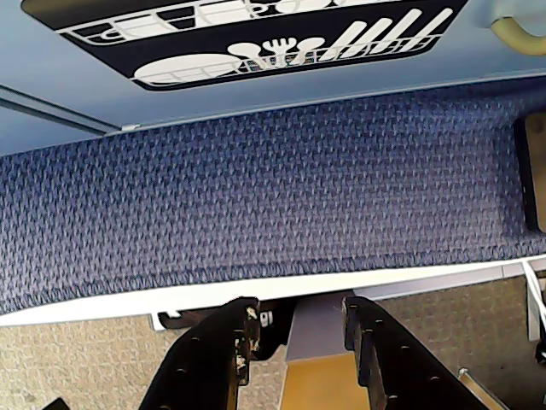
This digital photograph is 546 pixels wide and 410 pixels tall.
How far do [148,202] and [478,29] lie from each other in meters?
0.201

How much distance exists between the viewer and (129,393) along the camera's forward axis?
1110mm

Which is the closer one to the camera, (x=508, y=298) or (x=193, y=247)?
(x=193, y=247)

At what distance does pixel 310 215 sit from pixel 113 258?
0.119 meters

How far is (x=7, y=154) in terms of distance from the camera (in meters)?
0.313

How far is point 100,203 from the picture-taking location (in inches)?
12.73

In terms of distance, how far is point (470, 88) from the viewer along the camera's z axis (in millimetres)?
314

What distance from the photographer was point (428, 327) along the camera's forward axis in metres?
1.116

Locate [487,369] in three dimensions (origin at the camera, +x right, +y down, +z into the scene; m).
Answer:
(0.411, 0.354, 1.145)

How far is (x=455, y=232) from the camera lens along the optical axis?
1.070 ft

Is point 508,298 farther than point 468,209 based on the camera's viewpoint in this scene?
Yes

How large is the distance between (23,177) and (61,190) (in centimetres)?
2.5

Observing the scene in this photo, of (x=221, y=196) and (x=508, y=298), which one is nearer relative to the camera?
(x=221, y=196)

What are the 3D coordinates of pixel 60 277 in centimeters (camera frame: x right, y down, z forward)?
(-14.0, 4.6, 33.0)

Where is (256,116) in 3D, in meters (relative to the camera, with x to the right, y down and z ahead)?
(-0.021, -0.048, 0.318)

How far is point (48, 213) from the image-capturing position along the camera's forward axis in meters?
0.324

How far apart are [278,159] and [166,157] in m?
0.064

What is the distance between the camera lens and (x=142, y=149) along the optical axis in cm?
31.9

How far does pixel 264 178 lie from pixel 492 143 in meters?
0.133

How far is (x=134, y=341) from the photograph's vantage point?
1.089 m

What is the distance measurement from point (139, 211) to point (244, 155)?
0.070 meters
